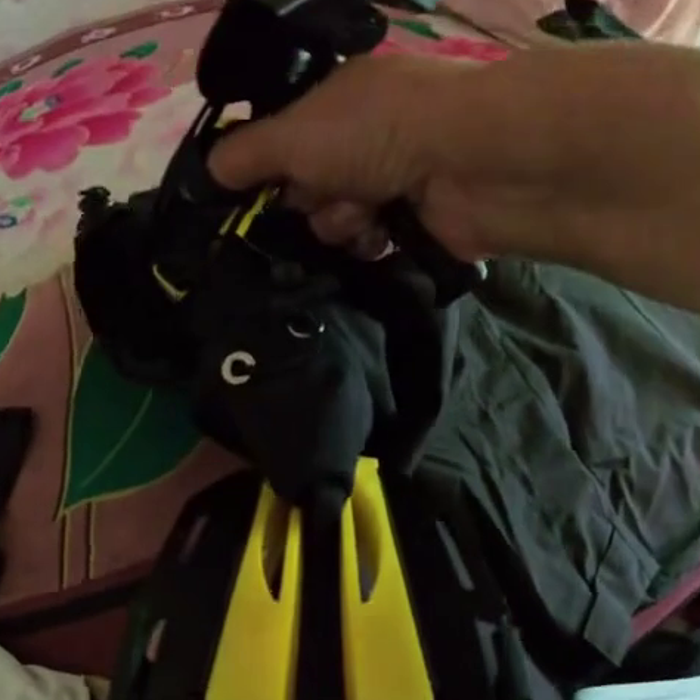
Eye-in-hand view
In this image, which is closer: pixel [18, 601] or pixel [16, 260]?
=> Pixel [18, 601]
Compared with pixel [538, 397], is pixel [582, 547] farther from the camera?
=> No
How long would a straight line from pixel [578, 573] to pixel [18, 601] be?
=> About 477mm
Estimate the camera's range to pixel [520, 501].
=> About 296mm
